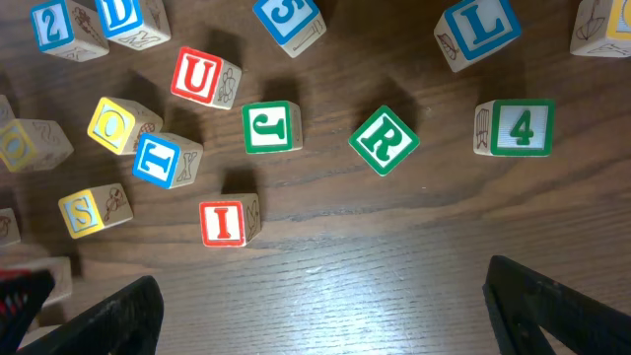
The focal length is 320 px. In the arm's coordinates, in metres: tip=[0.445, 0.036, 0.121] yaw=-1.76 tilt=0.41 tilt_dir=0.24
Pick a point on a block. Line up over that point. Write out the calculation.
Block: pixel (231, 213)
Spot straight below the gripper: (346, 216)
Offset right in the picture ≈ -0.070 m
Offset up in the picture ≈ 0.005 m
Picture right, in the arm's axes = (cos(yaw), sin(yaw)) = (cos(-1.76), sin(-1.76)) = (-0.188, -0.982)
Picture up, in the arm's axes = (-sin(yaw), cos(yaw)) = (0.982, -0.188)
Move = offset right × picture right + offset up × picture up = -0.070 × (-0.188, -0.982) + 0.005 × (0.982, -0.188) = (0.018, 0.068) m
Target = tip + move = (0.445, 0.036) + (0.018, 0.068) = (0.463, 0.104) m
Length of the move = √(0.018² + 0.068²) = 0.070 m
Lined up before the move (within 0.02 m)? 0.070 ≥ 0.02, so no
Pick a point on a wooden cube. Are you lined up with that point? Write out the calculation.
Wooden cube: pixel (95, 208)
Spot straight below the gripper: (346, 216)
Offset right in the picture ≈ -0.173 m
Offset up in the picture ≈ 0.004 m
Picture right, in the arm's axes = (cos(yaw), sin(yaw)) = (cos(-1.76), sin(-1.76)) = (-0.188, -0.982)
Picture up, in the arm's axes = (-sin(yaw), cos(yaw)) = (0.982, -0.188)
Move = offset right × picture right + offset up × picture up = -0.173 × (-0.188, -0.982) + 0.004 × (0.982, -0.188) = (0.036, 0.169) m
Target = tip + move = (0.445, 0.036) + (0.036, 0.169) = (0.481, 0.205) m
Length of the move = √(0.036² + 0.169²) = 0.173 m
Lined up (within 0.02 m)? 0.173 ≥ 0.02, so no
